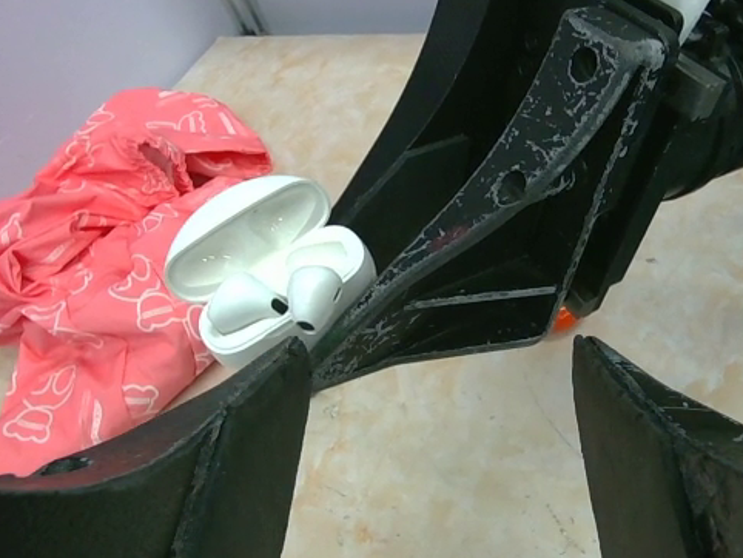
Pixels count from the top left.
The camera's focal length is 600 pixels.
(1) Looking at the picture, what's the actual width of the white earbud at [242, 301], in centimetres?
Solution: 1.7 cm
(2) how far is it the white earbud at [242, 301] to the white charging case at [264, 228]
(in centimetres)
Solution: 2.1 cm
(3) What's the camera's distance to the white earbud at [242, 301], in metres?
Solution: 0.150 m
